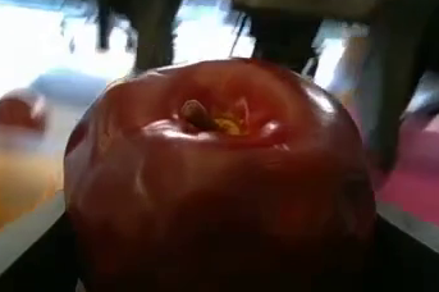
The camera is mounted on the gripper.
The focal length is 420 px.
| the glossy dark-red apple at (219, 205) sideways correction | Left: 0.3 centimeters |
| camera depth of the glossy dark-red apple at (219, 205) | 7.8 centimeters |
